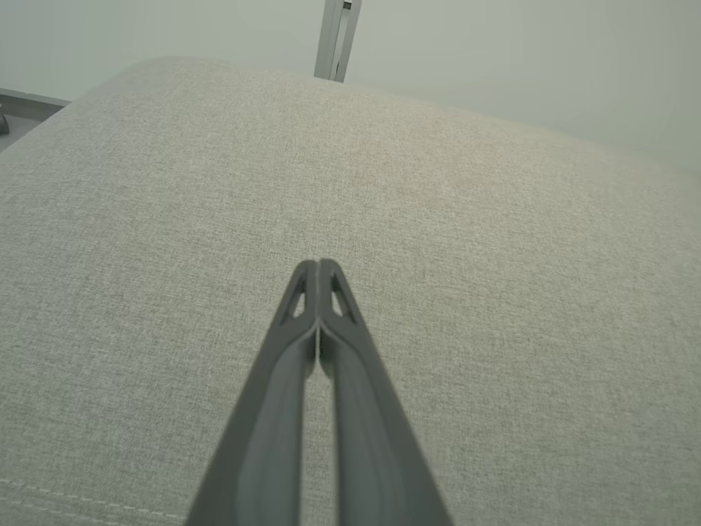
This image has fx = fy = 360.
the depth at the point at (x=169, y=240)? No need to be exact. 204 mm
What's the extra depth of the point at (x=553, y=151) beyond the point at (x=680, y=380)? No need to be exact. 169 mm
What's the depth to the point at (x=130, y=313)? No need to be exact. 174 mm
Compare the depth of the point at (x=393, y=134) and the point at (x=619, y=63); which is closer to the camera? the point at (x=393, y=134)
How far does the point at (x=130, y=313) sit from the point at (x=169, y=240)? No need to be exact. 51 mm
